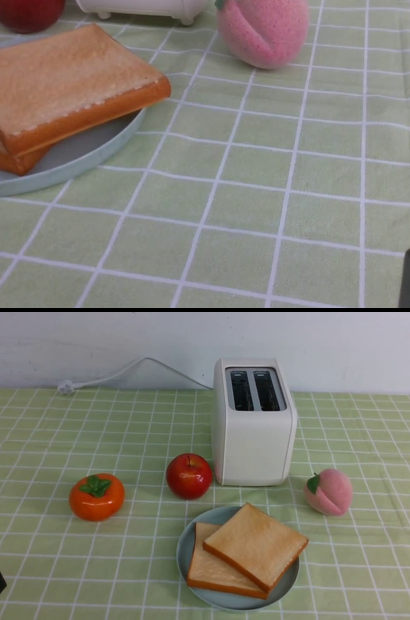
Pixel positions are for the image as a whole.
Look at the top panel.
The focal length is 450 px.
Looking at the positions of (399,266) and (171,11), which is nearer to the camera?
(399,266)

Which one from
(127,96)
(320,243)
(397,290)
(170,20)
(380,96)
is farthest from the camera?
(170,20)

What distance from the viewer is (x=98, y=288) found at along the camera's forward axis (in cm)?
25.2

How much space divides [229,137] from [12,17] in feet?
0.837

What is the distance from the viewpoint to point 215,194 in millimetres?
295

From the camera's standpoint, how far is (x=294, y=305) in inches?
9.14

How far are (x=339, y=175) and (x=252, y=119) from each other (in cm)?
8.5

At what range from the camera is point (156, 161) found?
1.061ft

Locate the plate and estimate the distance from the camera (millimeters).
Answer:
(88, 150), 328 millimeters

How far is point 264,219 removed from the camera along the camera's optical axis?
0.906 ft

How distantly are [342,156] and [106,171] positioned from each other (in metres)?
0.163

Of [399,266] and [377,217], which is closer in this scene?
[399,266]

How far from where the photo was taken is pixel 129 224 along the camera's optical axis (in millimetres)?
283

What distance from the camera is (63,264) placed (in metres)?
0.266

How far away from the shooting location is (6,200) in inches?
12.06

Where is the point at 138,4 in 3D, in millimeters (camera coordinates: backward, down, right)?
(-446, -140, -61)

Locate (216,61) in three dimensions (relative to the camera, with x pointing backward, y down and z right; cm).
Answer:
(-41.6, -8.4, 1.0)

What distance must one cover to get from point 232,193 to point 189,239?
4.4cm
